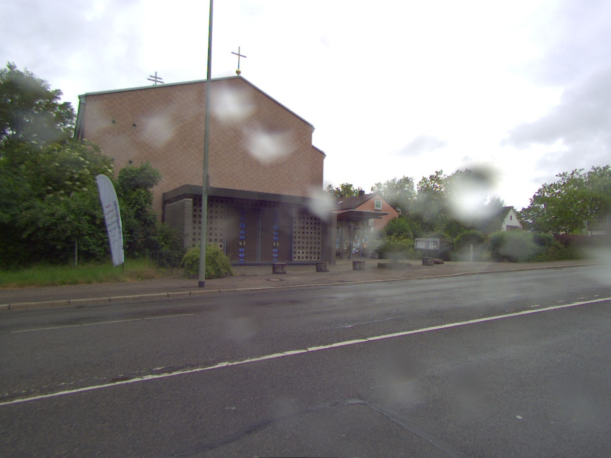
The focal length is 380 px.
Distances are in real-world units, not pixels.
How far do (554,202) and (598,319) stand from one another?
57.5 metres

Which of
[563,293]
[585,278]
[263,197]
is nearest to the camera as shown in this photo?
[563,293]

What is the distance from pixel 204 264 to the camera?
13.8m

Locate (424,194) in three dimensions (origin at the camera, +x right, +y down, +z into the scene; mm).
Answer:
(16553, -4612, 53006)

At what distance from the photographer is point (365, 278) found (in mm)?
14621

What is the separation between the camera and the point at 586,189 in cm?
5155

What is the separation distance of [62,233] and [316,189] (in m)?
21.1

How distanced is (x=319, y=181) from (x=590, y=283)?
889 inches

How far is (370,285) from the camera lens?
12.0 metres

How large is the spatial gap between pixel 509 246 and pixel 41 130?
165ft

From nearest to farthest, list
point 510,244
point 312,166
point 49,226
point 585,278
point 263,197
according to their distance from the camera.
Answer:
1. point 585,278
2. point 49,226
3. point 263,197
4. point 510,244
5. point 312,166

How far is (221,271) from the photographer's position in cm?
1415

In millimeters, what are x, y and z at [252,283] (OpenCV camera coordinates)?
(-1708, 1704, 12167)

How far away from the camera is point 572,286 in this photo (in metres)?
11.2

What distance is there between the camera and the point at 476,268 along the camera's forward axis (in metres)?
18.3

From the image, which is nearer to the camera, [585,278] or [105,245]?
[585,278]

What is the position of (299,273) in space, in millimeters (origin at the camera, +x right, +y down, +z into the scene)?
(-247, 1708, 14874)

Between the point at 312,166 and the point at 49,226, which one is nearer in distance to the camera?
the point at 49,226

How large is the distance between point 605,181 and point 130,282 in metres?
62.7

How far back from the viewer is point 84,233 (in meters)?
14.1

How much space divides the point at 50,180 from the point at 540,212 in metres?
64.0

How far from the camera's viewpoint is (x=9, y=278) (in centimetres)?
1125

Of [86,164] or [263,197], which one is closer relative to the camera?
[86,164]
